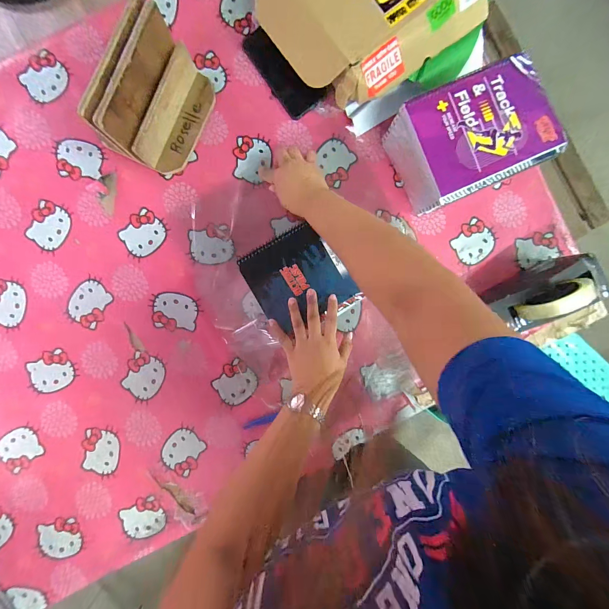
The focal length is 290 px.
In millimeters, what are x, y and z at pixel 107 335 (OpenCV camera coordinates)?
(-358, 56, 528)

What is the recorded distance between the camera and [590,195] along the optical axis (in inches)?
43.68

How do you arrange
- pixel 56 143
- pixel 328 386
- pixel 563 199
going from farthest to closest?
pixel 563 199 → pixel 56 143 → pixel 328 386

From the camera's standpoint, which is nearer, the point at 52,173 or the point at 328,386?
the point at 328,386

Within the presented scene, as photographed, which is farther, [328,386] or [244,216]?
[244,216]

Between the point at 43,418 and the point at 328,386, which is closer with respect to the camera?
the point at 328,386

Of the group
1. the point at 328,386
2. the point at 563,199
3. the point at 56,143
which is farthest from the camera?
the point at 563,199

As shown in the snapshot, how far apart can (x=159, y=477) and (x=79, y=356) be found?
266mm

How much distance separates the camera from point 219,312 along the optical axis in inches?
21.11

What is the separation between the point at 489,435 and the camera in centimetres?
19.8

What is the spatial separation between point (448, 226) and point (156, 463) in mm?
696

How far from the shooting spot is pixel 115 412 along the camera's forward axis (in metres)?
0.531

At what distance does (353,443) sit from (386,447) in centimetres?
6.0

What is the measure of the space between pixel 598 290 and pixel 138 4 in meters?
0.780

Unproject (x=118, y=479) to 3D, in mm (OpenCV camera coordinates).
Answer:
(-341, 322, 532)

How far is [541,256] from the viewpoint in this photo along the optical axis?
541 millimetres

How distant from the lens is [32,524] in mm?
526

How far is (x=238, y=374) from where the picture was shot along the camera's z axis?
53.9 cm

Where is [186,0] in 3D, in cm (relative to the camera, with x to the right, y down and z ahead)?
(-20.9, -53.7, 51.2)

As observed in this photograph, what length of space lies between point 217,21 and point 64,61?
276 millimetres

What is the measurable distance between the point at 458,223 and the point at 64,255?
72.5cm

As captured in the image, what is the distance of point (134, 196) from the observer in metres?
0.522

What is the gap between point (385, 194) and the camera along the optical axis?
537mm
